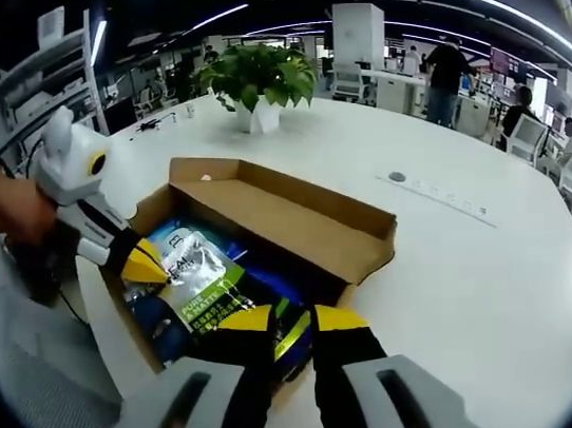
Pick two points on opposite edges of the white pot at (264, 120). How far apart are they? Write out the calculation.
Physical size ~ 14.0 cm
Edges: (238, 120), (280, 111)
Apparent size = sqrt((280 - 238)**2 + (120 - 111)**2) = 43 px
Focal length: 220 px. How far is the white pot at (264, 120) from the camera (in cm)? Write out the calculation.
Depth = focal length * physical size / apparent size = 220 * 14.0 / 43 = 71.6 cm
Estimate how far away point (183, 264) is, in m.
0.21
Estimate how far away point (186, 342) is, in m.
0.14
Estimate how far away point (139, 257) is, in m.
0.17
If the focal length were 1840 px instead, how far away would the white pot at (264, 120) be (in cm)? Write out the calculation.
Depth = focal length * physical size / apparent size = 1840 * 14.0 / 43 = 599.1 cm
